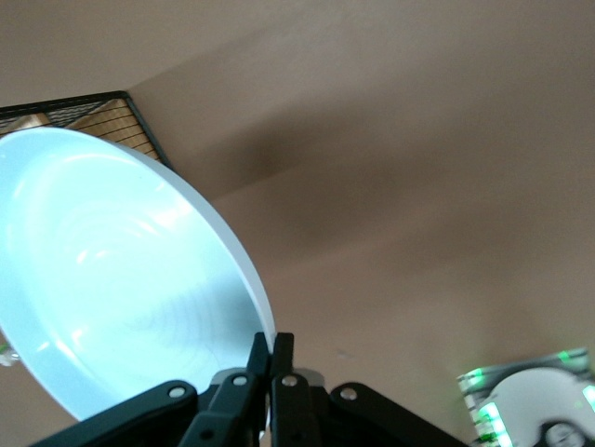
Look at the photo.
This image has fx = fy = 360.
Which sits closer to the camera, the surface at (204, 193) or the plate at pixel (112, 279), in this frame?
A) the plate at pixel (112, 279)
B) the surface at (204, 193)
A
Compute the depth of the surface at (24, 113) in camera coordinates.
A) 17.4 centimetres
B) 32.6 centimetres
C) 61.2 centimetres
B
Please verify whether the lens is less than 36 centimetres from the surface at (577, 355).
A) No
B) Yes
A
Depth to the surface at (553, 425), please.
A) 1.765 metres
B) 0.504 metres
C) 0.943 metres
B
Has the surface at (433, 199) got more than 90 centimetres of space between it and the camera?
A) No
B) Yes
A
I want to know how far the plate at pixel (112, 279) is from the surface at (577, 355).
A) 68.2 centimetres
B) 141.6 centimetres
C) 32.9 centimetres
A
